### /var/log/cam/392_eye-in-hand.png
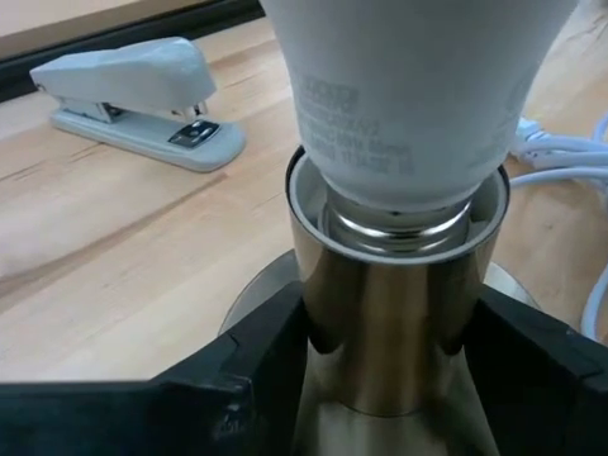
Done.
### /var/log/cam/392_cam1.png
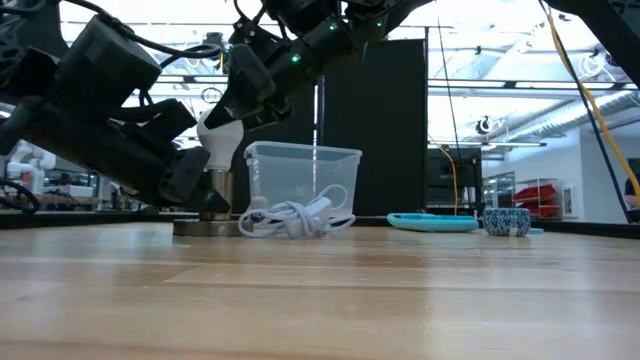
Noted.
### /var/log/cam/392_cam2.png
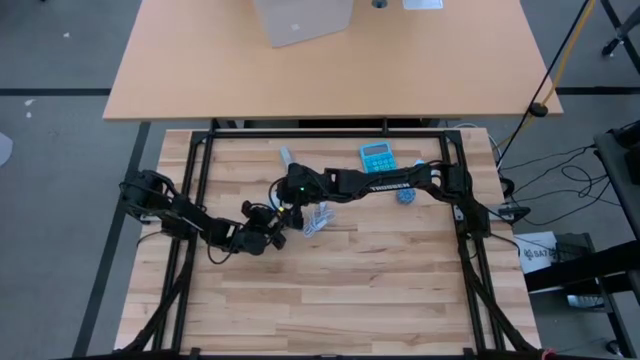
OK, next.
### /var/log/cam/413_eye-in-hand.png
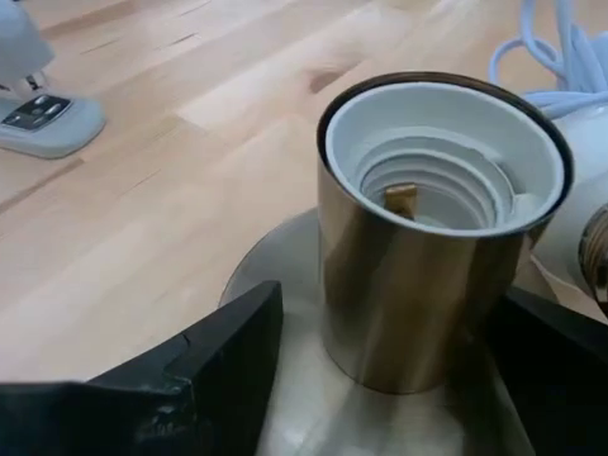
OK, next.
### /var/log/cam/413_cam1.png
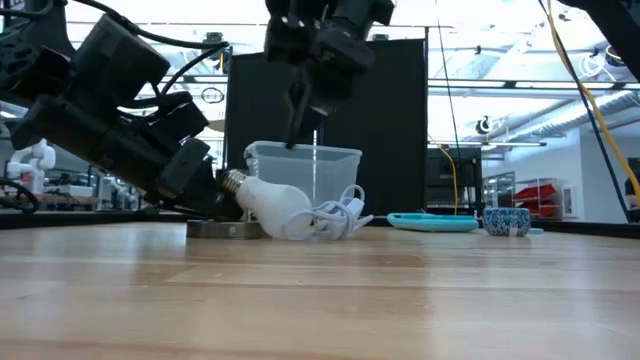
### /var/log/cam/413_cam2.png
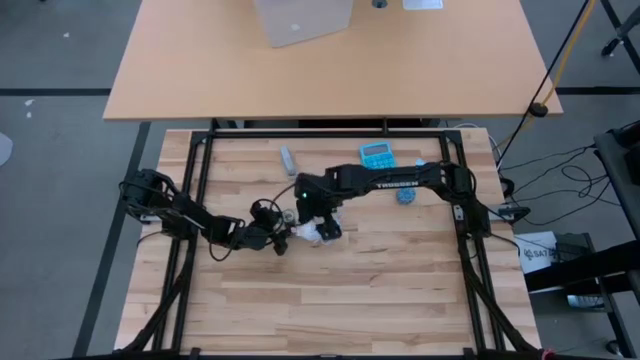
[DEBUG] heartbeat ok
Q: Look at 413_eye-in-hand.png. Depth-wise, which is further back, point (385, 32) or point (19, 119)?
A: point (385, 32)
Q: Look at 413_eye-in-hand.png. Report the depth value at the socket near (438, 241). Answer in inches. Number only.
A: 2.4
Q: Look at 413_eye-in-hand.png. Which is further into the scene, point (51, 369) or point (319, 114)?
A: point (319, 114)
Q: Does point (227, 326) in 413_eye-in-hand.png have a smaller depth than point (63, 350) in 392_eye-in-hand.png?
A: Yes.
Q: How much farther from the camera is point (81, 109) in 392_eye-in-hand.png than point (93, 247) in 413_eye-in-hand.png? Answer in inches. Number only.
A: 3.7
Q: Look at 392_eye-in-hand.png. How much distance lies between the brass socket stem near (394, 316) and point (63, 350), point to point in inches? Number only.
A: 4.6
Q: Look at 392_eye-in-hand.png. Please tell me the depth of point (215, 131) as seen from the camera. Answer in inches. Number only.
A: 8.7
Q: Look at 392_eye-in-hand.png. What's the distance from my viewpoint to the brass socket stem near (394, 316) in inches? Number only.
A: 2.9
